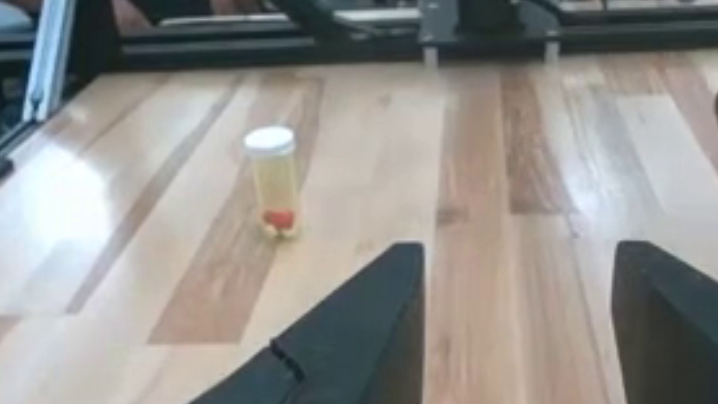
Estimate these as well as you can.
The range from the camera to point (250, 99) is 705 millimeters.
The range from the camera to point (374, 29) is 781 millimeters.
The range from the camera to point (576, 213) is 483 millimeters.
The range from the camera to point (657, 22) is 752 millimeters.
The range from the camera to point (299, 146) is 606 millimeters.
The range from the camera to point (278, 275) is 457 millimeters.
